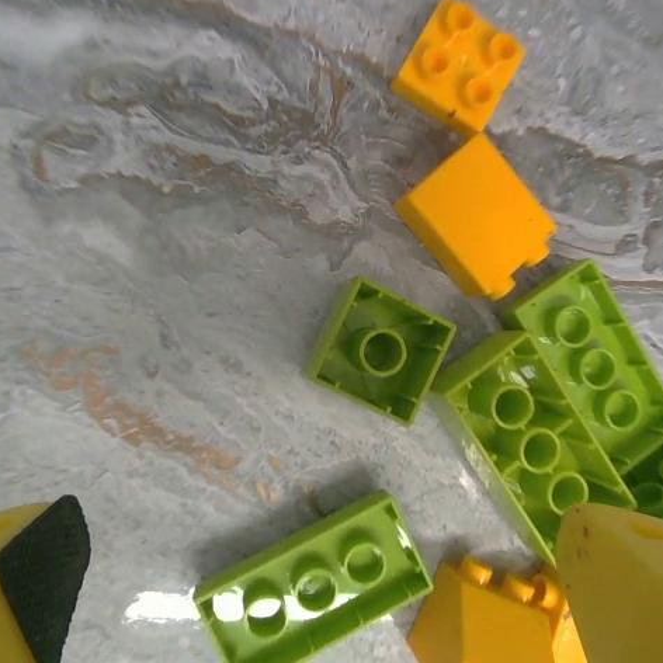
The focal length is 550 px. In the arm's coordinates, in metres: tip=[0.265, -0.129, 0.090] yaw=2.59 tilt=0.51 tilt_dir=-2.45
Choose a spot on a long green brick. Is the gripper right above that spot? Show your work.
Long green brick: at (315, 580)
Spot straight below the gripper: (271, 450)
Offset right in the picture ≈ 0.013 m
Offset up in the picture ≈ -0.038 m
Picture right, in the arm's axes = (cos(yaw), sin(yaw)) = (cos(2.59), sin(2.59)) = (-0.852, 0.524)
Picture up, in the arm's axes = (-sin(yaw), cos(yaw)) = (-0.524, -0.852)
Move = offset right × picture right + offset up × picture up = 0.013 × (-0.852, 0.524) + (-0.038) × (-0.524, -0.852) = (0.009, 0.039) m
New position = tip + move = (0.265, -0.129) + (0.009, 0.039) = (0.274, -0.090) m
Distance to move = √(0.009² + 0.039²) = 0.040 m
Lined up (within 0.02 m)? 0.040 ≥ 0.02, so no
